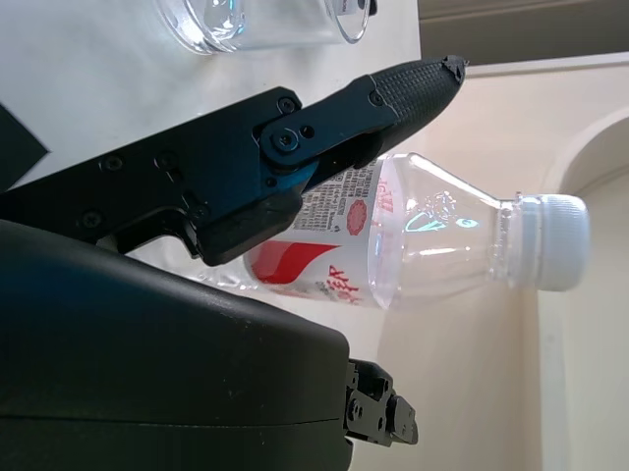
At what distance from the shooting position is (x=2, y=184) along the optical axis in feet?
0.41

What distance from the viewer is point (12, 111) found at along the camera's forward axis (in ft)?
0.41

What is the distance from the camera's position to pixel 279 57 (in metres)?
0.27

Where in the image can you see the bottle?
(432, 235)

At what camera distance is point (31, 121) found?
131 mm

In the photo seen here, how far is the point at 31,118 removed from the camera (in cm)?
13.1
